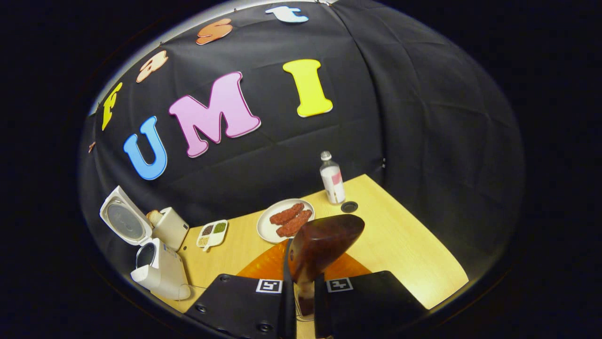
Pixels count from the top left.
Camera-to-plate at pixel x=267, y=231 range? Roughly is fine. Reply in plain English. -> Roughly 438mm.
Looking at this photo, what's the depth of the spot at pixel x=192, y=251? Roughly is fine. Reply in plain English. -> Around 408mm.
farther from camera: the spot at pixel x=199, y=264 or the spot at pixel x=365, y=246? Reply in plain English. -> The spot at pixel x=199, y=264 is more distant.
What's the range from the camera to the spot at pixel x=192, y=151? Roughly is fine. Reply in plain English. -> Approximately 499mm.
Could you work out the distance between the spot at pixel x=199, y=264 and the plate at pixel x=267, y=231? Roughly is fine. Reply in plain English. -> Looks like 318mm.
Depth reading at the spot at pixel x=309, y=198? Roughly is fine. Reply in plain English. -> The depth is 543mm.
